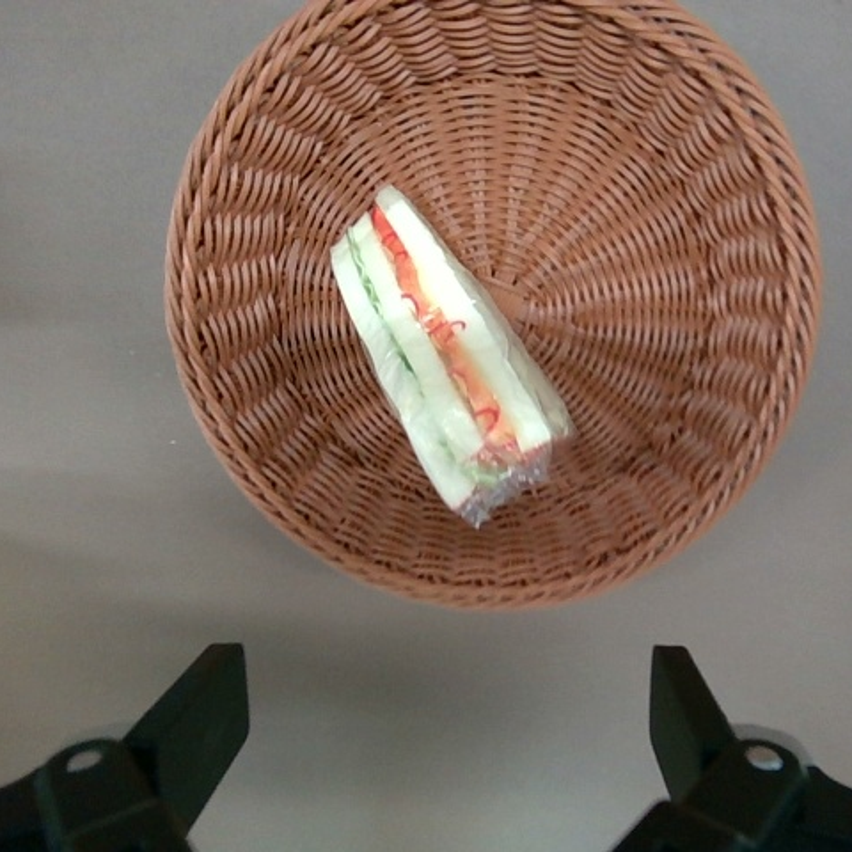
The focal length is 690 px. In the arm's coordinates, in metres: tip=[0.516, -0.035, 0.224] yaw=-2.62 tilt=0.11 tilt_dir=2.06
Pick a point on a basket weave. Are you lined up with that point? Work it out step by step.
Basket weave: pixel (590, 146)
Spot straight below the gripper: (471, 507)
Error right in the image ≈ 0.054 m
Error up in the image ≈ 0.136 m
Image right, in the arm's axes = (cos(yaw), sin(yaw)) = (cos(-2.62), sin(-2.62)) = (-0.867, -0.498)
Image up, in the arm's axes = (-sin(yaw), cos(yaw)) = (0.498, -0.867)
Move = error right · image right + error up · image up = 0.054 · (-0.867, -0.498) + 0.136 · (0.498, -0.867) = (0.021, -0.145) m
Target = tip + move = (0.516, -0.035) + (0.021, -0.145) = (0.537, -0.180) m
Length of the move = √(0.021² + (-0.145)²) = 0.147 m
Lined up (within 0.02 m)? 0.147 ≥ 0.02, so no
